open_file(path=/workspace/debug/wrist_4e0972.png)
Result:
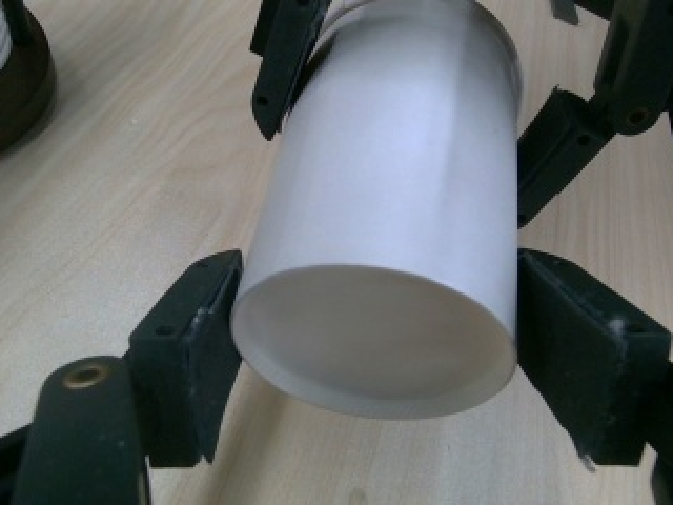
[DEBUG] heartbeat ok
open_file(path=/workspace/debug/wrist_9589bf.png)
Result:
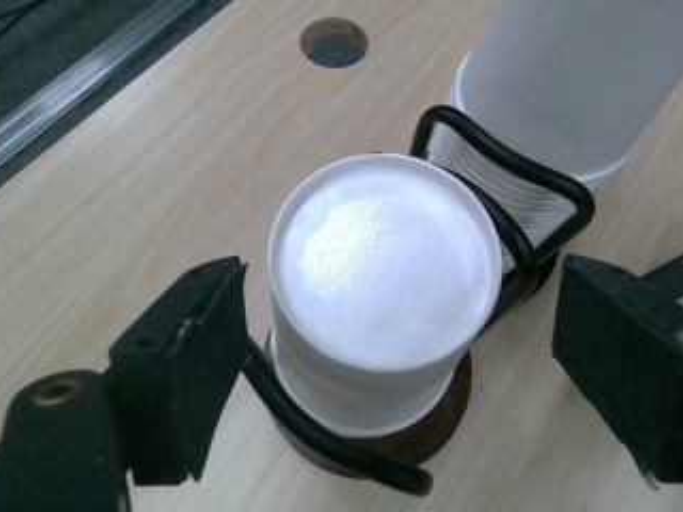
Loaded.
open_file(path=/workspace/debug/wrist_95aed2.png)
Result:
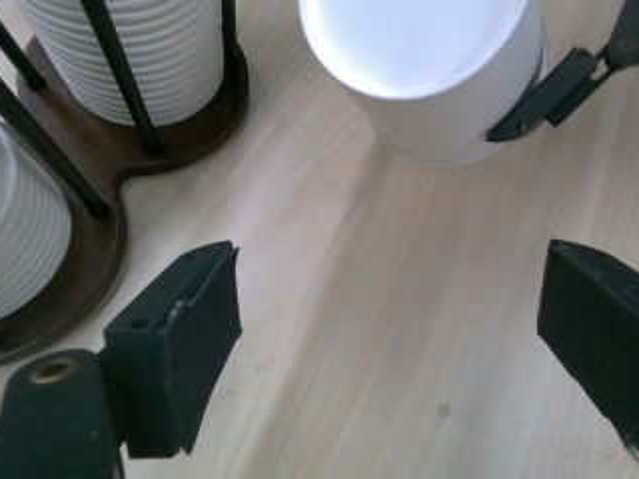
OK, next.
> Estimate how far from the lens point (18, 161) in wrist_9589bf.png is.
1.044 m.
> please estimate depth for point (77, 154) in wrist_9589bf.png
0.294 m.
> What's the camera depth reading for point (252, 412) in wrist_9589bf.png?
0.238 m.
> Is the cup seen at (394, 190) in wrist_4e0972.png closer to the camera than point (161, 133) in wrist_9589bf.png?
Yes.
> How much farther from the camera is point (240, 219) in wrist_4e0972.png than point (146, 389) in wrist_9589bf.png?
0.108 m.
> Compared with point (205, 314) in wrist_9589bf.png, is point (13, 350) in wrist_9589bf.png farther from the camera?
Yes.
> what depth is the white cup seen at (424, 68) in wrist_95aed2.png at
0.103 m.
